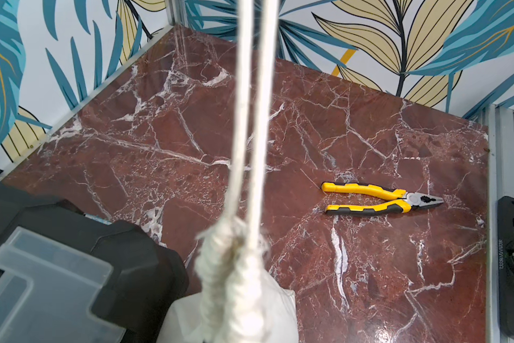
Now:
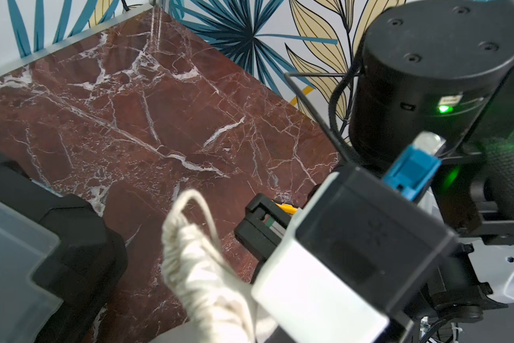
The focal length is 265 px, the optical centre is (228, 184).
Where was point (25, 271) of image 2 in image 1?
[85, 304]
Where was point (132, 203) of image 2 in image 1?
[187, 218]
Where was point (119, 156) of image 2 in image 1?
[167, 175]
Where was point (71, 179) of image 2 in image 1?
[128, 207]
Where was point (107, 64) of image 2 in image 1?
[143, 92]
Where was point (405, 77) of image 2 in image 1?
moved
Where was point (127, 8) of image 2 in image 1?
[150, 36]
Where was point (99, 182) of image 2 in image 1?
[153, 204]
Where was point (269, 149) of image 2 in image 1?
[317, 129]
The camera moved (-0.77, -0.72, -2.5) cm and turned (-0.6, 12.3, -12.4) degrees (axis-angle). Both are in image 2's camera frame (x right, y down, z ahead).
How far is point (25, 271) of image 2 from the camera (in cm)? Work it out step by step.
Same point in image 1: (85, 304)
Lens distortion: small, but non-square pixels can throw off triangulation
Depth by eye ≈ 16.9 cm
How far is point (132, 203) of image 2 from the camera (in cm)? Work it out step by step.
Same point in image 1: (187, 218)
Lens distortion: small
Without the rotation = (187, 218) rotated by (0.6, -12.3, 12.4) degrees = (120, 201)
Parallax in x = 120 - 132 = -12 px
Pixels from centre = 120 - 228 = -108 px
Depth = (focal length * move right - pixels from centre * move ahead) / parallax = (265 * (-0.77) - (-108) * (-2.5)) / (-12) = (-204.05 - 270) / (-12) = -474.05 / (-12) = 39.5 cm
